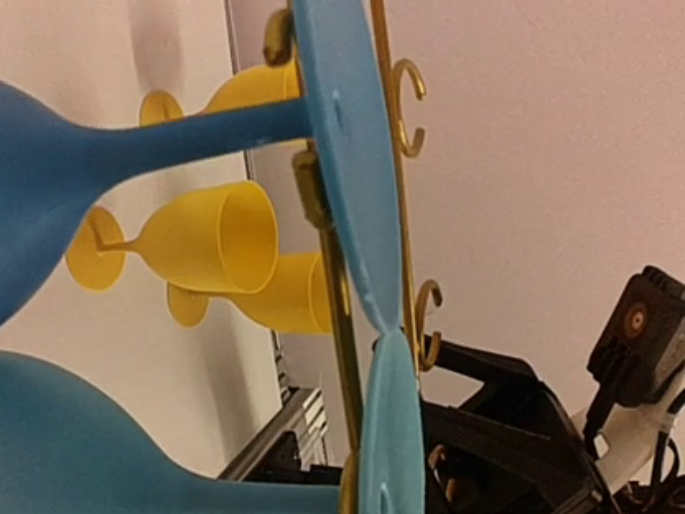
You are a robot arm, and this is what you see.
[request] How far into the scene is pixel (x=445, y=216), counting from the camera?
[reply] 71.1 cm
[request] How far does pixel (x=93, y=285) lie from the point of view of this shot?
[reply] 46.1 cm
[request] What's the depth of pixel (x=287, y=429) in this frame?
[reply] 77.8 cm
